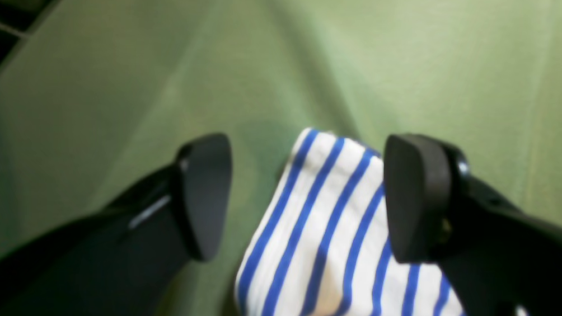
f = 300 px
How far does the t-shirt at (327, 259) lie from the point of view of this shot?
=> approximately 16.7 centimetres
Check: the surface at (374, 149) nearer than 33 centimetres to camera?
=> yes
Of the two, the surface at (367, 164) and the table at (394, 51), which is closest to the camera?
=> the surface at (367, 164)
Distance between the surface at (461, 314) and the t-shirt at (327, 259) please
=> approximately 8.1 centimetres
